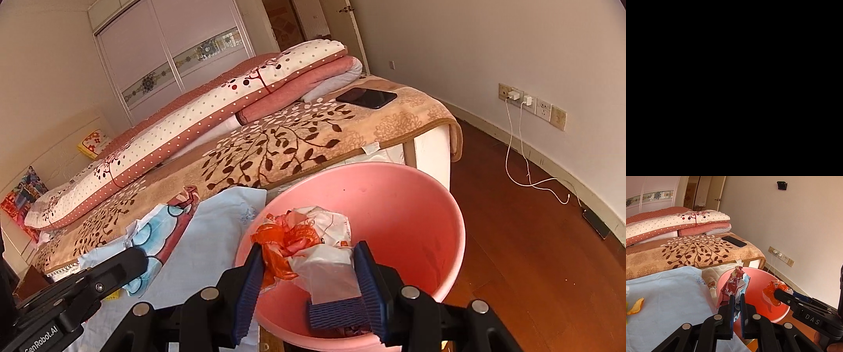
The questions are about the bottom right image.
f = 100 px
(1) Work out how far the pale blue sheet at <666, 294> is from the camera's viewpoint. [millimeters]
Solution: 233 mm
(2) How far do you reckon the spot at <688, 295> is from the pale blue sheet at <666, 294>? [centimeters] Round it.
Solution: 7 cm
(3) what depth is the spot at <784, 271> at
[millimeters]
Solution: 1267 mm
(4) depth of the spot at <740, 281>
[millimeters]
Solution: 135 mm
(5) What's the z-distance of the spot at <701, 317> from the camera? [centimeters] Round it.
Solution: 21 cm
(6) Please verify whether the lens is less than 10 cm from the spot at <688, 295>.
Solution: no
